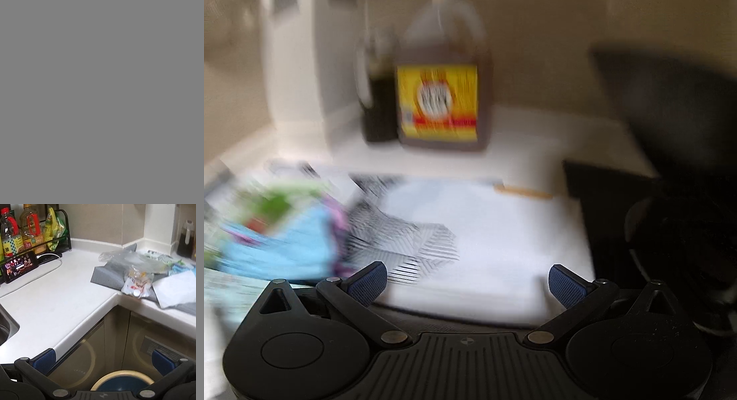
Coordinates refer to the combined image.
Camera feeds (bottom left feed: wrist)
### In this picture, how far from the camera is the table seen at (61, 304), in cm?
38.8 centimeters.

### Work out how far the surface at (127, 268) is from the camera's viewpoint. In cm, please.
42.7 centimeters.

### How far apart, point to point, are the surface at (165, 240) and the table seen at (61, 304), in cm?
62.4 centimeters.

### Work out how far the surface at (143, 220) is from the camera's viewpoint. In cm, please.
66.8 centimeters.

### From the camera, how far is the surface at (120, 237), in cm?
59.2 centimeters.

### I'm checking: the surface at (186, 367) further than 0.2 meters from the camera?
No.

